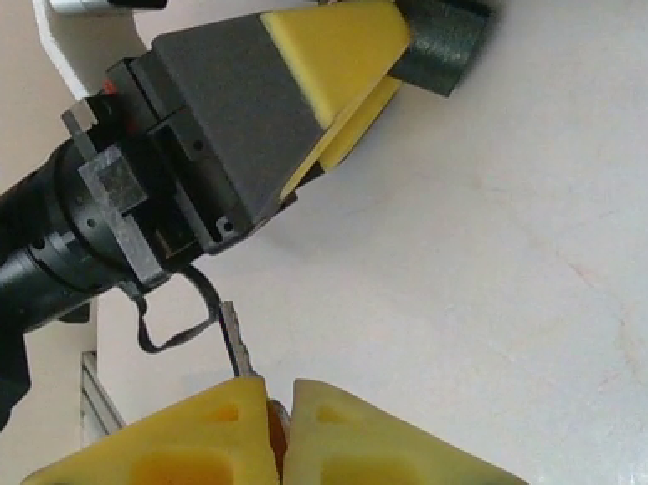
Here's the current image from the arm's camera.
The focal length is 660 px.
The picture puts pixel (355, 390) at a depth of 28.1 centimeters.
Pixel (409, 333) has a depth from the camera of 24.9 centimeters.
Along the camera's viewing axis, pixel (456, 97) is 21.8 centimeters out.
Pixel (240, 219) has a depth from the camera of 18.9 centimeters.
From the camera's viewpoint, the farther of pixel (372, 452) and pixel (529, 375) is pixel (529, 375).
